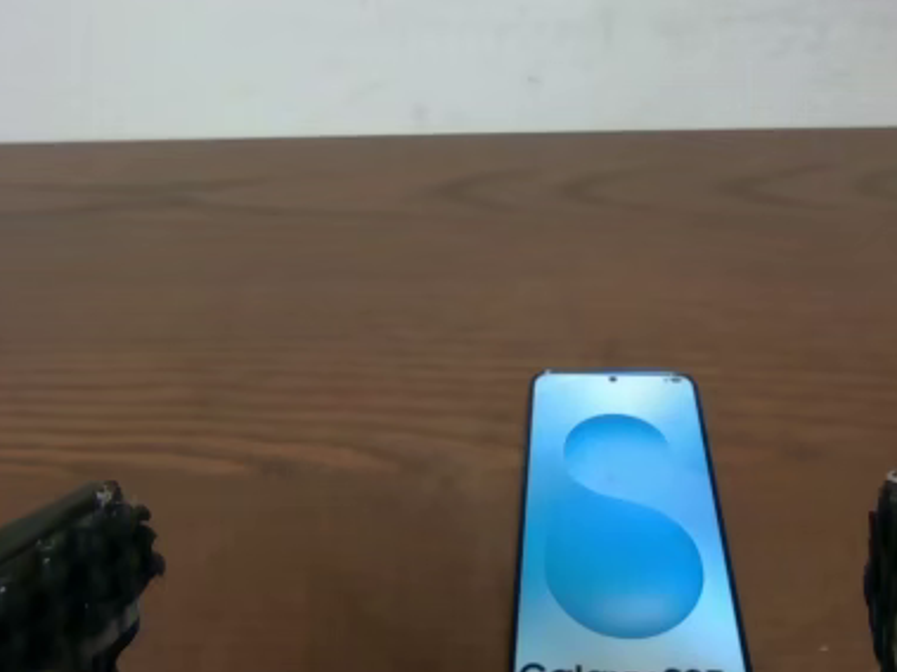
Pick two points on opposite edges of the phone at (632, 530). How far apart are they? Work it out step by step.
Real span ≈ 7.3 cm
Endpoints: (521, 530), (723, 530)
Span in pixels = 723 - 521 = 202 px
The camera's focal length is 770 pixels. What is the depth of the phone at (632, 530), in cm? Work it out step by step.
Distance = focal length * real span / span in pixels = 770 * 7.3 / 202 = 27.8 cm
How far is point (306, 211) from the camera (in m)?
0.504
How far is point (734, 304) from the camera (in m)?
0.412
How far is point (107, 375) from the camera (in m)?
0.371
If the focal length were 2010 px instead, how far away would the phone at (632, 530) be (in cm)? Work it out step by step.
Distance = focal length * real span / span in pixels = 2010 * 7.3 / 202 = 72.6 cm
